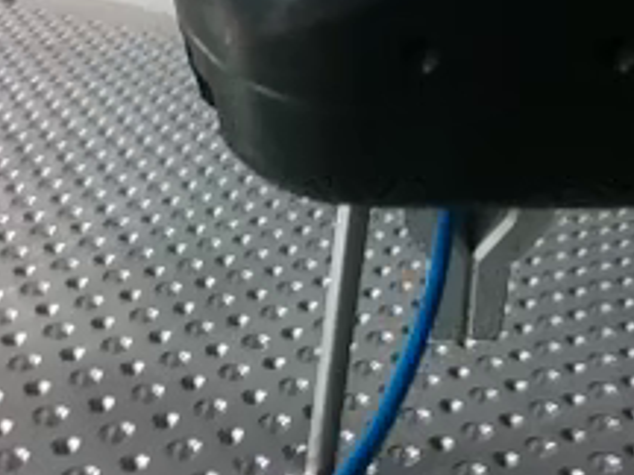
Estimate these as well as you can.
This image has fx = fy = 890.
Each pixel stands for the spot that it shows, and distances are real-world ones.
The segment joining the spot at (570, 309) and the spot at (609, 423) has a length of 7.2 cm.
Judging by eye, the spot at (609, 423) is 28.6 cm from the camera.
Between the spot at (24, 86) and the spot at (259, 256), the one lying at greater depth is the spot at (24, 86).
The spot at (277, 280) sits 34.8 cm from the camera.
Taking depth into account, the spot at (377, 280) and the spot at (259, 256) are 4.9 cm apart.
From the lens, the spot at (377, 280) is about 35.6 cm away.
